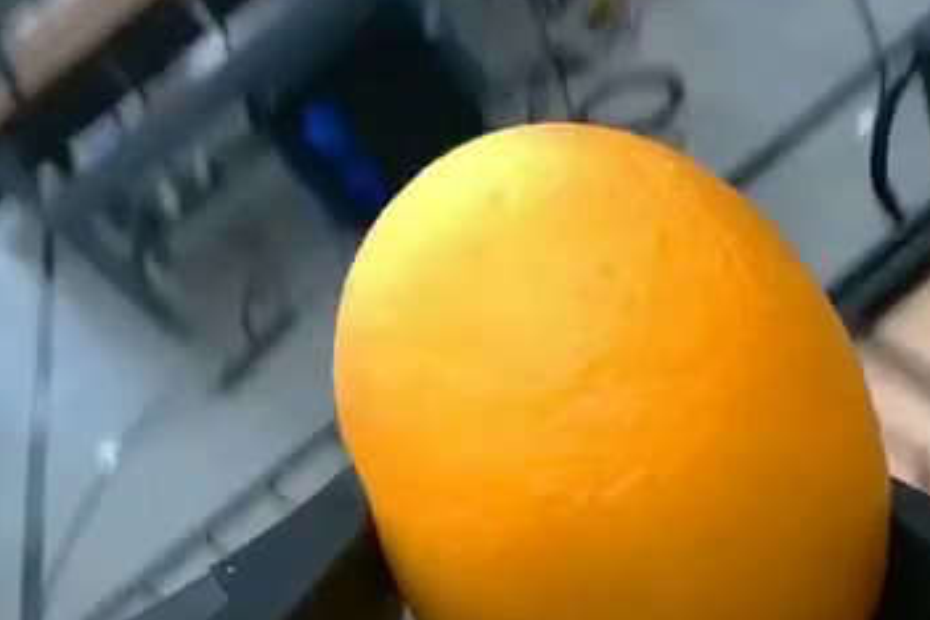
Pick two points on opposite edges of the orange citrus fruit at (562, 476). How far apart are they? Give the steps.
Real span ≈ 5.0 cm
Edges: (364, 487), (882, 459)
Span in the image = sqrt((882 - 364)^2 + (487 - 459)^2) = 519 px
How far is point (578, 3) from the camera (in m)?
2.735
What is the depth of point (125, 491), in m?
2.168
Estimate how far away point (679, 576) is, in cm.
7.4
